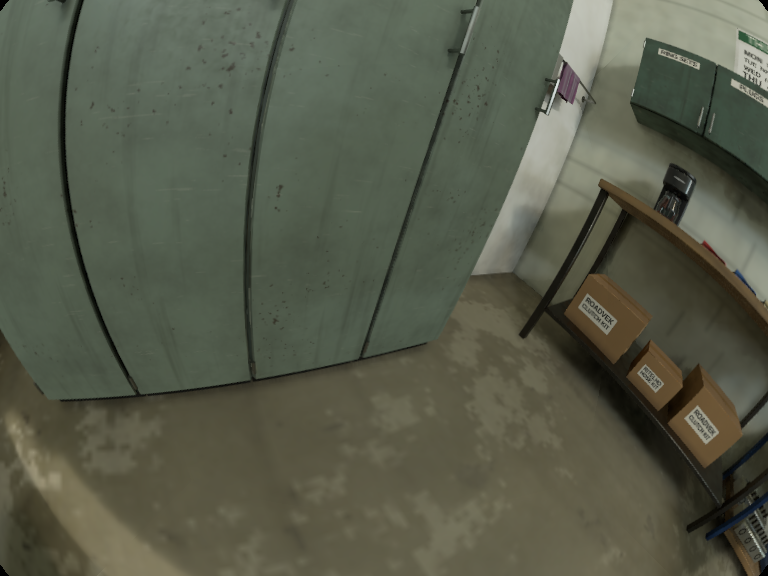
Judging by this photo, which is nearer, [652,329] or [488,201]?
[488,201]

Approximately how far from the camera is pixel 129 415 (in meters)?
0.522

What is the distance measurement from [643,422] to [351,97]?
6.493ft

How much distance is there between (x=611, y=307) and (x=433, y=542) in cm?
119.4

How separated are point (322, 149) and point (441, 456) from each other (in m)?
0.857

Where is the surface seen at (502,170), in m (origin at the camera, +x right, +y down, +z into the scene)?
(0.327, -0.324, 0.696)

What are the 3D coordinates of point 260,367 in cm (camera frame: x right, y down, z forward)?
(-33.5, 21.5, 70.3)

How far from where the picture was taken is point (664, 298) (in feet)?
3.672

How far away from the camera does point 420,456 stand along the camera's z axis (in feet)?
2.413

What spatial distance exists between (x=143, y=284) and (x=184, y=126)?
0.991 ft

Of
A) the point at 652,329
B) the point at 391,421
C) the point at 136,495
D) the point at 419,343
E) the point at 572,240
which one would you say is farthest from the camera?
the point at 572,240

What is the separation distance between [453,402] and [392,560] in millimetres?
582

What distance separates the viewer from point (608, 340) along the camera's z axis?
1.033 metres

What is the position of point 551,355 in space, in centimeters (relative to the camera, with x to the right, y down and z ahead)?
(90.4, 36.4, 132.7)

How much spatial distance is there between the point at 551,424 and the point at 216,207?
129.8 cm

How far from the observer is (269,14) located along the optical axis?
257mm

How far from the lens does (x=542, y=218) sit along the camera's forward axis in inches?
72.16

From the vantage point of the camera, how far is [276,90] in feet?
1.140

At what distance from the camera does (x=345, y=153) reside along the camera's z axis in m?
0.476

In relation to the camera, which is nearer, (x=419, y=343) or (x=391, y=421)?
(x=391, y=421)

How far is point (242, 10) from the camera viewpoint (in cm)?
23.4

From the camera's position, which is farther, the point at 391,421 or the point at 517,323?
the point at 517,323

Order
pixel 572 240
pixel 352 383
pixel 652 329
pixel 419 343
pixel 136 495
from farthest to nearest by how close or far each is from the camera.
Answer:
pixel 572 240 → pixel 652 329 → pixel 419 343 → pixel 352 383 → pixel 136 495
